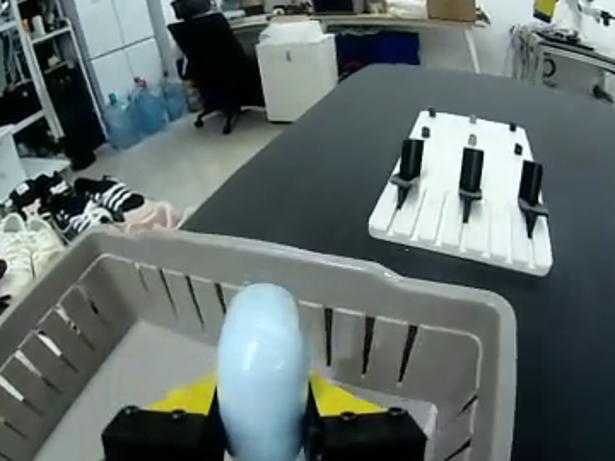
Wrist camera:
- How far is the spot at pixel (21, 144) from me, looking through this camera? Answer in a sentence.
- Its depth is about 216.7cm.
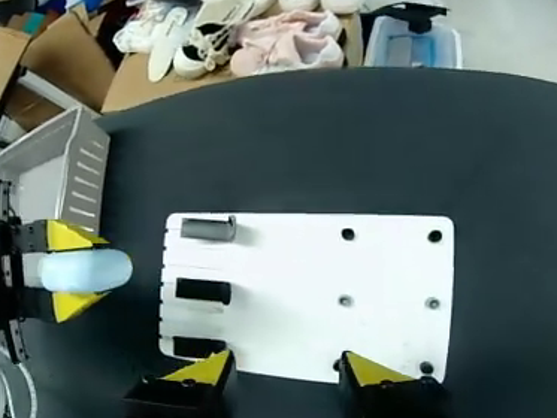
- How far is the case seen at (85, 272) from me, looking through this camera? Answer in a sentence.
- Its depth is about 14.2cm.
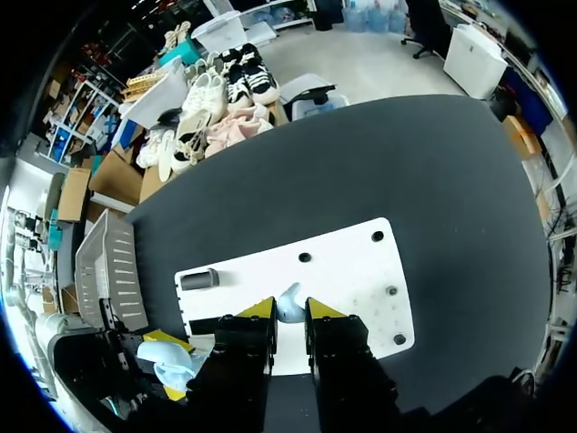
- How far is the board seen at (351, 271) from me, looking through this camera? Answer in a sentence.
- Its depth is about 18.8cm.
